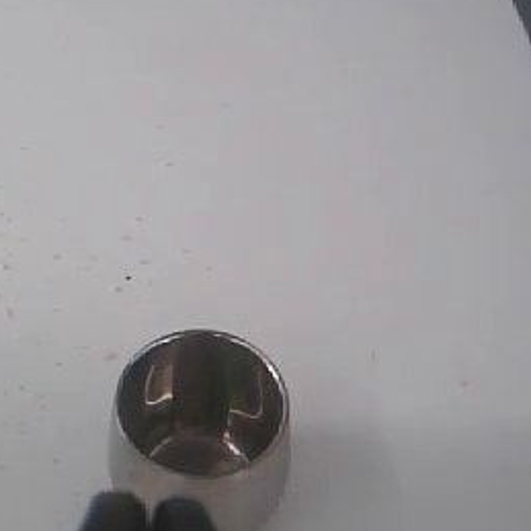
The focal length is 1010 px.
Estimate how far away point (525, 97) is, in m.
0.601
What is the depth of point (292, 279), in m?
0.517
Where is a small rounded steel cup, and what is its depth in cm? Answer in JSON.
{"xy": [197, 429], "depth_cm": 44.2}
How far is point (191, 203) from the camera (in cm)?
55.3
